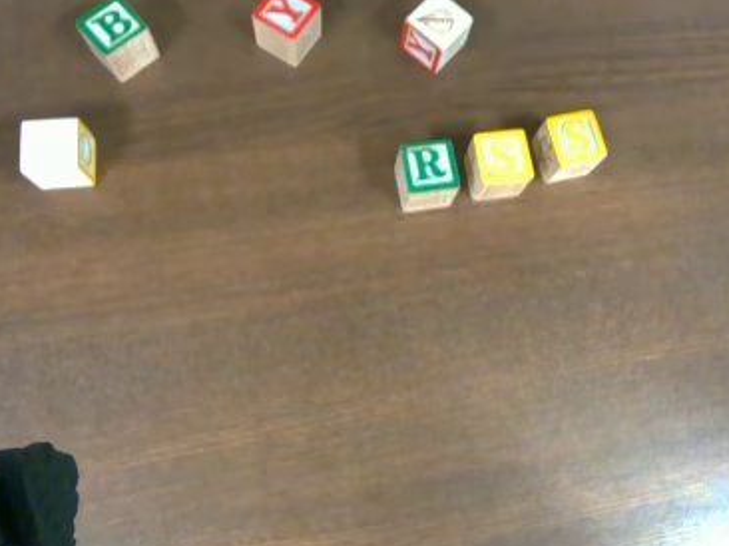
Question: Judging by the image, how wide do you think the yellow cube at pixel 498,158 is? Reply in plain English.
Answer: From the image, the width of the yellow cube at pixel 498,158 is estimated at 36 millimeters.

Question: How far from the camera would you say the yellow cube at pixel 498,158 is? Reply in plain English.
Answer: From where the picture was taken, the yellow cube at pixel 498,158 is about 364 millimeters away.

